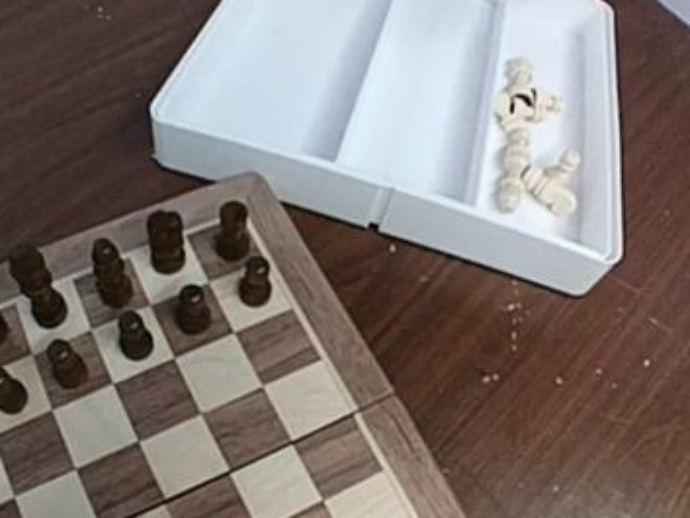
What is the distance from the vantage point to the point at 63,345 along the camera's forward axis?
0.260m

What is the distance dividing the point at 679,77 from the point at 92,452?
21.54 inches

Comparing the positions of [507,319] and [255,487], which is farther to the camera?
[507,319]

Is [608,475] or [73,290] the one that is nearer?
[73,290]

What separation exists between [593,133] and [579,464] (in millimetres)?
226

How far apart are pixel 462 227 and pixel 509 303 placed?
0.177ft

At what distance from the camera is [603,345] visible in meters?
0.364

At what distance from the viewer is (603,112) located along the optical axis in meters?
0.422

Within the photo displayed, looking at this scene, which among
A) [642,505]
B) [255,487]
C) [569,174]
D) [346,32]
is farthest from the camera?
[346,32]

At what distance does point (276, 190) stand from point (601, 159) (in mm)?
208

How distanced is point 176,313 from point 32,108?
193 millimetres

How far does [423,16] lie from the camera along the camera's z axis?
48.7 cm

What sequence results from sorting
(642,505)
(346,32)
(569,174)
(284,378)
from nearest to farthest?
(284,378)
(642,505)
(569,174)
(346,32)

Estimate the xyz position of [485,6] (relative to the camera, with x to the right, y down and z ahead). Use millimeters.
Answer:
(115, -209, 510)

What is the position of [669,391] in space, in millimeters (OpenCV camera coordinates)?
(194, 76, 355)

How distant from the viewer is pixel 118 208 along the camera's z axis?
14.05 inches

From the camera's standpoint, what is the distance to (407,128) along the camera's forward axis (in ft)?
1.378

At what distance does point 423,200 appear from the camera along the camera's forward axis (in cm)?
34.3

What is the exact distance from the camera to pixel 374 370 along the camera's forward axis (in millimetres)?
304

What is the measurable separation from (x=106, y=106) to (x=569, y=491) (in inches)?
14.00

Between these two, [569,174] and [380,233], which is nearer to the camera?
[380,233]

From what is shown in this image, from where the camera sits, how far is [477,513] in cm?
30.1

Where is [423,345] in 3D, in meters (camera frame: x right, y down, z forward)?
(0.041, 0.045, 0.344)
